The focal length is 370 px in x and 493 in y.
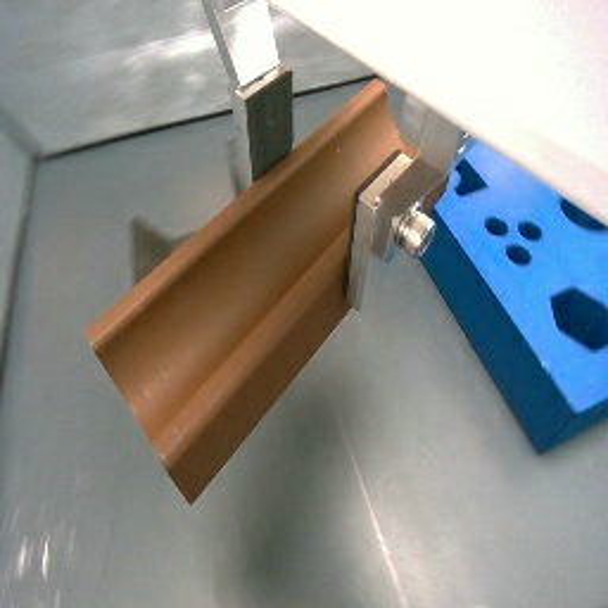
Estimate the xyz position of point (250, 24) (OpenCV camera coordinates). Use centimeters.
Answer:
(-1.5, -6.9, 12.0)

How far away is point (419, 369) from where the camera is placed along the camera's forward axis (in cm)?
29.9

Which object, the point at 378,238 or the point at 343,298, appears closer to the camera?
the point at 378,238

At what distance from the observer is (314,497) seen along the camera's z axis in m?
0.253

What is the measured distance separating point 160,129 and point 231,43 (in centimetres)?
41.0

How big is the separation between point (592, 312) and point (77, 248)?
46.0cm

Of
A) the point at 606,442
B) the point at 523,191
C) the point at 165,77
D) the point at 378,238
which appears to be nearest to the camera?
the point at 378,238

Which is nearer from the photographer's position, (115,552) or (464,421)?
(115,552)

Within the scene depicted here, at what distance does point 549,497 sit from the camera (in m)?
0.248

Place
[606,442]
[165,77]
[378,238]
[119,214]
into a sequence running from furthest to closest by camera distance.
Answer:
1. [165,77]
2. [119,214]
3. [606,442]
4. [378,238]

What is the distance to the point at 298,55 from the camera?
1.659ft

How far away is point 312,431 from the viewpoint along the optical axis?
0.906 ft

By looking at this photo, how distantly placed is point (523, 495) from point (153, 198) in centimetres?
40.2

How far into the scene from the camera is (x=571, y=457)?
261mm

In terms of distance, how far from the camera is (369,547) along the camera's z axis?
23.7 centimetres

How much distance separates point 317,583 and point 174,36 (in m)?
0.490

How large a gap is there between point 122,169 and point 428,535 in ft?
1.404

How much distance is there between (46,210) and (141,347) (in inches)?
15.48

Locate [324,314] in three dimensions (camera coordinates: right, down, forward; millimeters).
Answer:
(10, 3, 138)

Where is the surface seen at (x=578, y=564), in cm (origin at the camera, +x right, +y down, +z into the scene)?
(17.5, 12.1, 22.8)

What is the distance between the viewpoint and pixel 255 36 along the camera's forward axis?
0.403ft

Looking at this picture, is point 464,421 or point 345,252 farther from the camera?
point 464,421

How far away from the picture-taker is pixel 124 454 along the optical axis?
27.1cm
